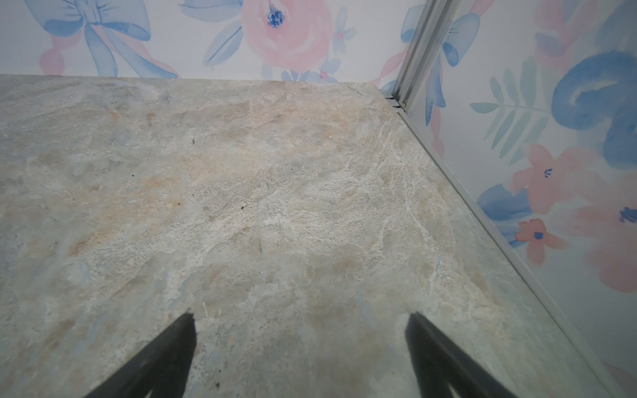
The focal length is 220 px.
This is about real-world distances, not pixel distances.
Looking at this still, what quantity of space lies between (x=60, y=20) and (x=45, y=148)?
0.650ft

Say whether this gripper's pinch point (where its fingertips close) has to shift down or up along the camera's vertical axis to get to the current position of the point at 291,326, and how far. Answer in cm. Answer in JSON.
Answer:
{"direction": "down", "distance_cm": 3.6}

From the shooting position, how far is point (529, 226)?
0.817ft

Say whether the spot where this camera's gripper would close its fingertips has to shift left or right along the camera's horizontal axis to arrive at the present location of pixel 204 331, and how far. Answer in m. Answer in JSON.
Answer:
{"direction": "left", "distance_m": 0.068}

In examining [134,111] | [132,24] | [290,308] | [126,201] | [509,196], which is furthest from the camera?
[132,24]

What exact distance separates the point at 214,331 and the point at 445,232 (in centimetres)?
21.7

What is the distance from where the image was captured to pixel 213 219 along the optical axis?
20.7cm

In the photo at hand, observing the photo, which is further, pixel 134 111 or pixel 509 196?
pixel 134 111

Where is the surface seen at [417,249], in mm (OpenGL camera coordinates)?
(103, -45, -205)

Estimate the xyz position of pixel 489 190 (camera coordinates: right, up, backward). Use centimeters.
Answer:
(24.1, 0.9, -29.1)

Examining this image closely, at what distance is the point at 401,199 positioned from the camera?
0.242m

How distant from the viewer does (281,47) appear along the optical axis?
1.221ft

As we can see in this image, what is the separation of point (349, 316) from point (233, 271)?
0.313 feet

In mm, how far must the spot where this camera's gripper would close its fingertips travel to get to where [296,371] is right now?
74

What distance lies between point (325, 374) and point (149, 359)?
114mm

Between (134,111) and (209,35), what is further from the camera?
(209,35)

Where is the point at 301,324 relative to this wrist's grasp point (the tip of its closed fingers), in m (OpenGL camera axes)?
(-0.002, -0.035, -0.066)

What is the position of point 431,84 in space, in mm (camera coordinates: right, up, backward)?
(211, 178, -374)

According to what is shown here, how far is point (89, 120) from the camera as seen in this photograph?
10.95 inches

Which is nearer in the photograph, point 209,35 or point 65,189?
point 65,189

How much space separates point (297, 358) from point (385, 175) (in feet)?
0.643

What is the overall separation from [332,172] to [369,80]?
27.0 centimetres

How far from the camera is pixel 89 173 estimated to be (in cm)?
22.6

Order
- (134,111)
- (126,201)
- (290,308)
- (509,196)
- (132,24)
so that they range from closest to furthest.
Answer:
(290,308), (126,201), (509,196), (134,111), (132,24)

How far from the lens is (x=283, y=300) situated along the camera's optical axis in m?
0.169

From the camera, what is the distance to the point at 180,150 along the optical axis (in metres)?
0.259

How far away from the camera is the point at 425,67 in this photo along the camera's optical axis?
0.382 m
